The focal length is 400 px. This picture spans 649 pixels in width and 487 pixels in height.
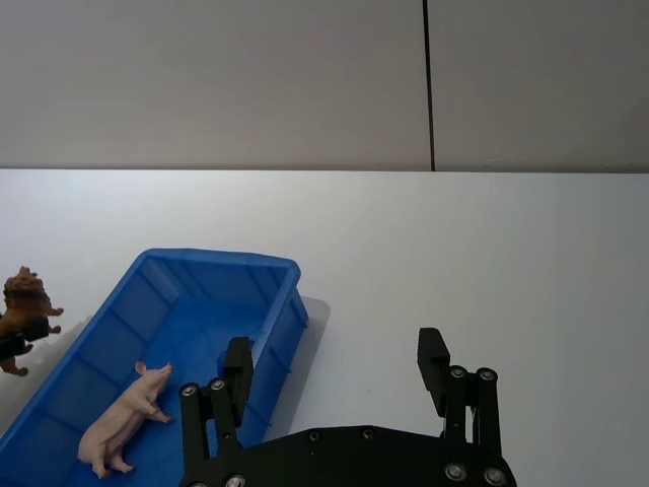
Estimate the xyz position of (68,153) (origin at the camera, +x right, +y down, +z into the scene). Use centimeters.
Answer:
(-45.3, -16.1, 70.7)

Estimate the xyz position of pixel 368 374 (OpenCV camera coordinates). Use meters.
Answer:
(0.040, 0.112, 0.340)

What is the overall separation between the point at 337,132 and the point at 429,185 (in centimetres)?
13.6

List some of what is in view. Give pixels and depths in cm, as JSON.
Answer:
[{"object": "pale pink pig doll", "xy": [123, 416], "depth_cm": 33.0}, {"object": "blue box", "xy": [220, 260], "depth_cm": 37.4}]

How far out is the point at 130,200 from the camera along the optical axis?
60.7 centimetres

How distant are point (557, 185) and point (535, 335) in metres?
0.19

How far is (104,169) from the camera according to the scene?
695 mm

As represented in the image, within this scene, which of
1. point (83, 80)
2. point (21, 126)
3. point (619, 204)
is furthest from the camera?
point (21, 126)

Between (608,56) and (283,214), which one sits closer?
(608,56)

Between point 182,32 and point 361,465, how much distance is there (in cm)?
51.6

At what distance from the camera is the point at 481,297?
36.7 centimetres

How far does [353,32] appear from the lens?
0.42 m

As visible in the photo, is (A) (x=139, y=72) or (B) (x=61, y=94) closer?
(A) (x=139, y=72)

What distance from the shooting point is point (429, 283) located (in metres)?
0.39

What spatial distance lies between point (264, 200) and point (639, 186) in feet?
1.39

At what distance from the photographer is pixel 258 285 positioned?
381mm

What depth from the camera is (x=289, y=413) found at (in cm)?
33.2

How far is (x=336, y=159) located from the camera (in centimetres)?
54.5
